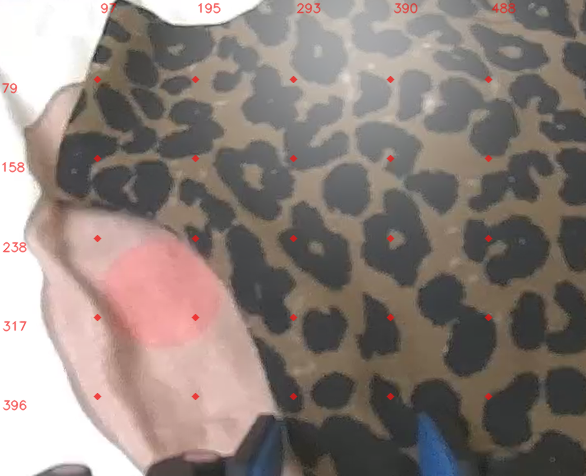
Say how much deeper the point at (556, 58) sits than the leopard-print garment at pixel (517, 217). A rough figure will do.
approximately 26 millimeters
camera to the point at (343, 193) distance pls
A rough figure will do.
approximately 183 millimeters
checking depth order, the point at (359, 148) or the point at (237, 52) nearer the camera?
the point at (359, 148)
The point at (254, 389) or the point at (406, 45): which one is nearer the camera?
the point at (254, 389)
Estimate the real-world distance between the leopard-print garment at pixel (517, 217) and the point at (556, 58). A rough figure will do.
approximately 70 millimeters
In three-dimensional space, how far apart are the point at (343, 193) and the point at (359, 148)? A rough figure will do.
approximately 17 millimeters
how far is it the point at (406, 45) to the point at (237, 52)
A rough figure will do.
approximately 67 millimeters
